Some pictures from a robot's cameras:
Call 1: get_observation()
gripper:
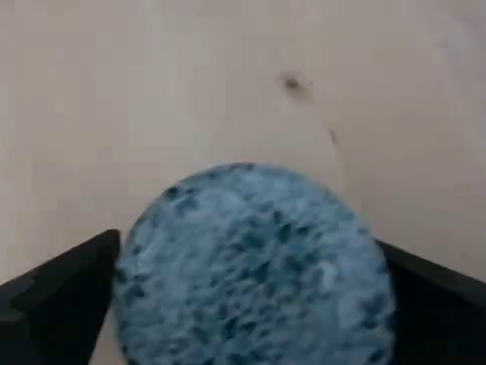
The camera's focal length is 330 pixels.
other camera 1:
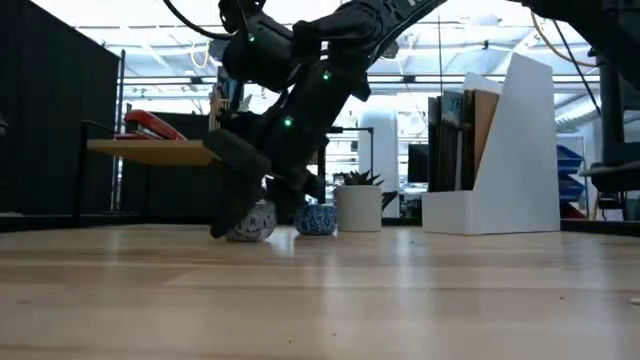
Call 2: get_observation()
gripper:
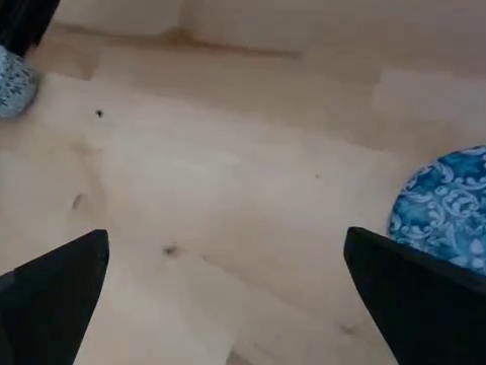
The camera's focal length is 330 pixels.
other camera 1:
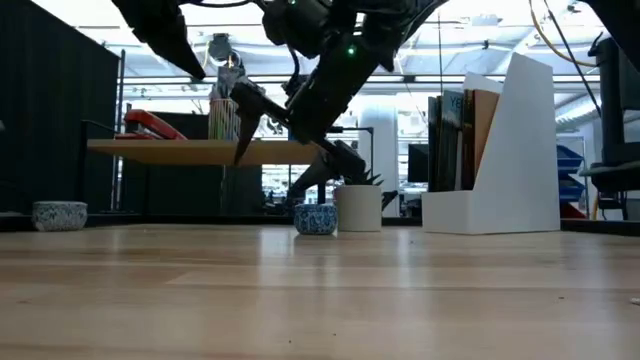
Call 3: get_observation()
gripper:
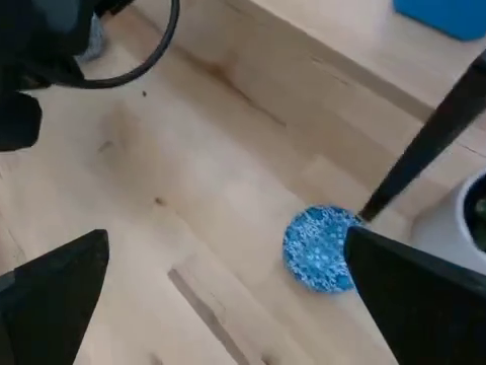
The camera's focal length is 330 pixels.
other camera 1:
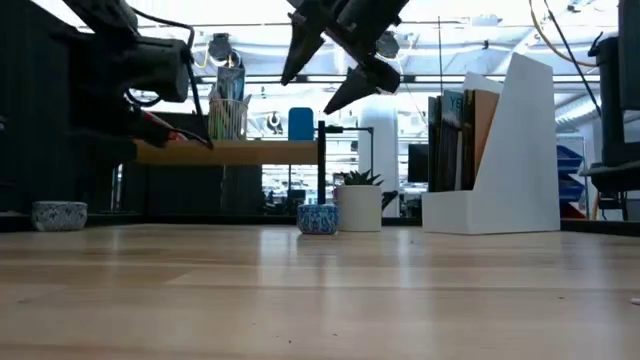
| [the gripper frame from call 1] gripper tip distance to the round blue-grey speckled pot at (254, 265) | 1.5 inches |
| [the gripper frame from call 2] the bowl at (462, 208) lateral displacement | right 3.0 inches |
